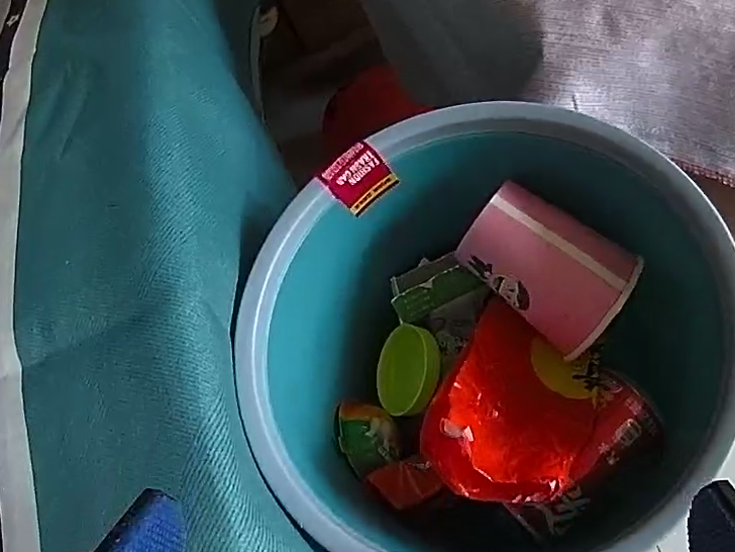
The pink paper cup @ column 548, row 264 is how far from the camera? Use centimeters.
roughly 30.5 centimeters
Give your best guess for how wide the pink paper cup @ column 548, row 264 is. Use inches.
roughly 2.2 inches
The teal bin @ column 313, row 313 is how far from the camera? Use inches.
roughly 13.2 inches
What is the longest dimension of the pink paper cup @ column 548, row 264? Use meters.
roughly 0.085 meters
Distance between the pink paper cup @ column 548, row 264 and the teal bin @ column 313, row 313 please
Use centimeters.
roughly 12.9 centimeters
